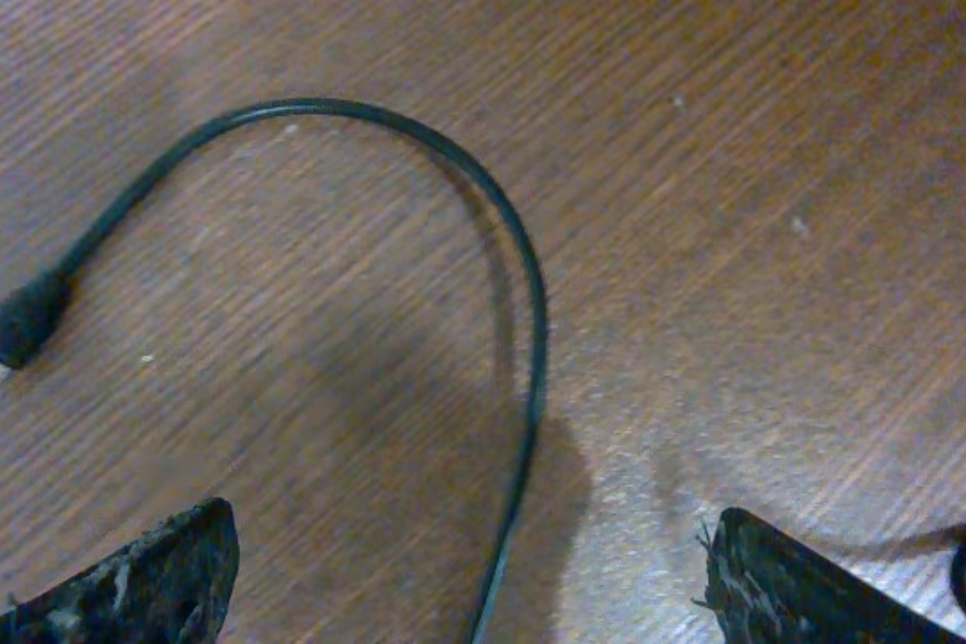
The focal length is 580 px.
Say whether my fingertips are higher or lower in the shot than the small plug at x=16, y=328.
Lower

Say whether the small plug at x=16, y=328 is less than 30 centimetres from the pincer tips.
Yes

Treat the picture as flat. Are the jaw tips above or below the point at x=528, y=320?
Below

